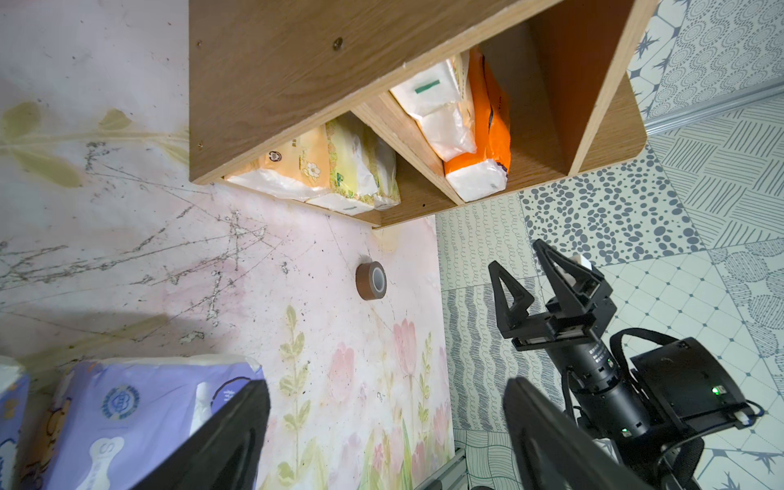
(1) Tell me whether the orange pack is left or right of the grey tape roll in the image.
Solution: Right.
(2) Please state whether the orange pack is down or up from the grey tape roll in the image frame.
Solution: Up.
